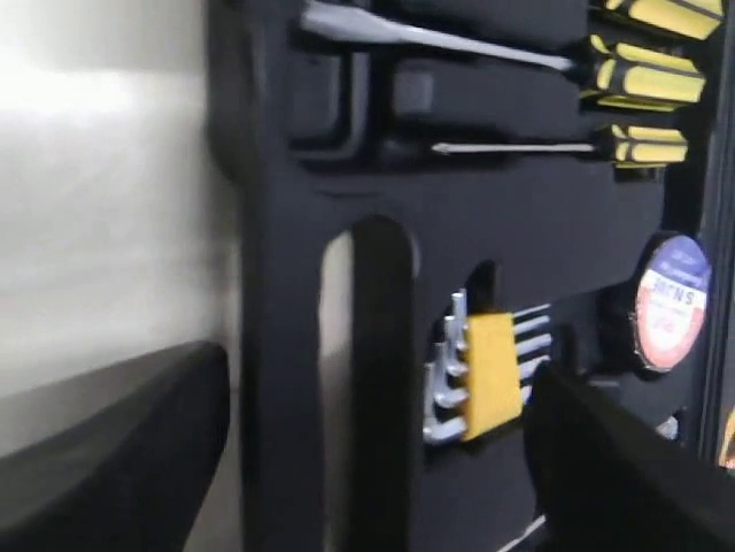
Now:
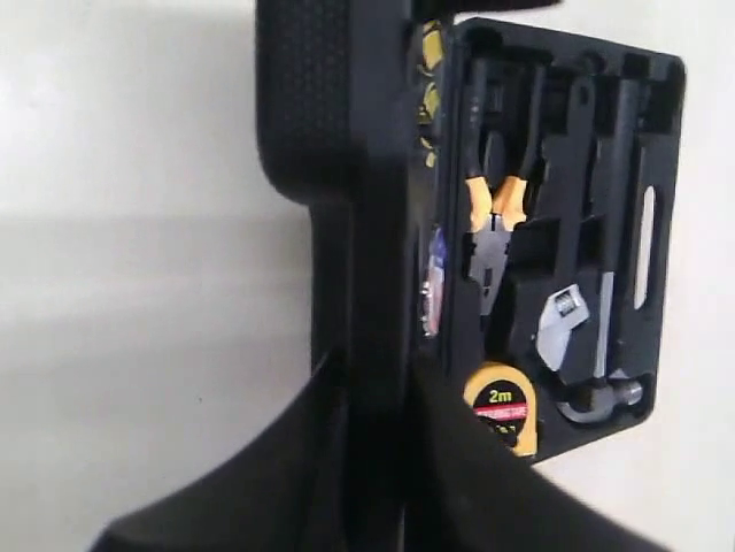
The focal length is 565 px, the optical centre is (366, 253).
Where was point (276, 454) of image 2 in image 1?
on the gripper
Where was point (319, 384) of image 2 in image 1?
on the gripper
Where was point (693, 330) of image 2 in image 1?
out of view
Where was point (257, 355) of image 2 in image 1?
out of view
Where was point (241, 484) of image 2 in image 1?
on the gripper
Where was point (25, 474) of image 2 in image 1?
out of view
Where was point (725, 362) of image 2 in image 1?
out of view
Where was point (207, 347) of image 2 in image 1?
out of view
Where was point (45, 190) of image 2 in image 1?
out of view
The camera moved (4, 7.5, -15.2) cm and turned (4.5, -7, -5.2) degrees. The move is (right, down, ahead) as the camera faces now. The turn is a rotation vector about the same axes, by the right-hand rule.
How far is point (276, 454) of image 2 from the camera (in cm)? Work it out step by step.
Same point in image 1: it moves with the camera, so can't triangulate
Depth ≈ 7.6 cm
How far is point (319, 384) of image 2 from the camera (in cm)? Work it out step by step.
Same point in image 1: it moves with the camera, so can't triangulate
Depth ≈ 9.8 cm
